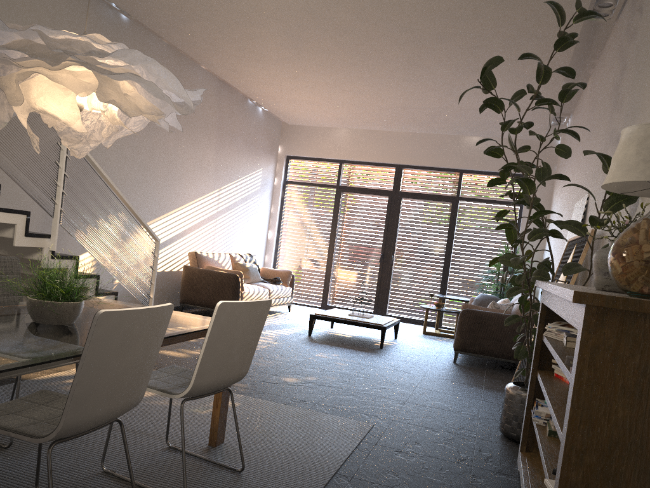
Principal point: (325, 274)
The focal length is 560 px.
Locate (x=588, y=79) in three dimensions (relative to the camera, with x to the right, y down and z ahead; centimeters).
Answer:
(309, -229, 661)

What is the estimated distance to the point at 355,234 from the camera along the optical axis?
10839 millimetres

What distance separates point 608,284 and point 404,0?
3.47 meters

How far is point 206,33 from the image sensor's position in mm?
6353

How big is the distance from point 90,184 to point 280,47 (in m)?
2.87

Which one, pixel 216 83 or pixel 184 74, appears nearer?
pixel 184 74

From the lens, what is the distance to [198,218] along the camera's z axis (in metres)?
8.58

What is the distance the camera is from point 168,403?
12.6 ft

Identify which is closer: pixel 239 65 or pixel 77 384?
pixel 77 384

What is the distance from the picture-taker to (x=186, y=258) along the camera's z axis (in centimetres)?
839

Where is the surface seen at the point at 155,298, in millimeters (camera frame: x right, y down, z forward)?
(-2343, 322, 7756)

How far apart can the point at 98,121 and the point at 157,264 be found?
347 centimetres

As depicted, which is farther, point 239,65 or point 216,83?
point 216,83

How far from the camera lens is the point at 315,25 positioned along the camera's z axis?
5693mm

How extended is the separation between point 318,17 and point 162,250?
3.83 m

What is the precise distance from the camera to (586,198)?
522 centimetres

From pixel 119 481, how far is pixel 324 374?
2.92 meters

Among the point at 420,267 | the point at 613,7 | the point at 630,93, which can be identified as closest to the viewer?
the point at 630,93

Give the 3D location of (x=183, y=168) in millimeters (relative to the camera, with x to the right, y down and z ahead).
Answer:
(-2010, -1510, 7997)

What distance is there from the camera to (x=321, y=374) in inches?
211

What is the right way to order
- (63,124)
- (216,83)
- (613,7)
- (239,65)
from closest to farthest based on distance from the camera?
(63,124)
(613,7)
(239,65)
(216,83)

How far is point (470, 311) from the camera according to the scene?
681 centimetres

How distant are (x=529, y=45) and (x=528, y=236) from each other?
275 cm
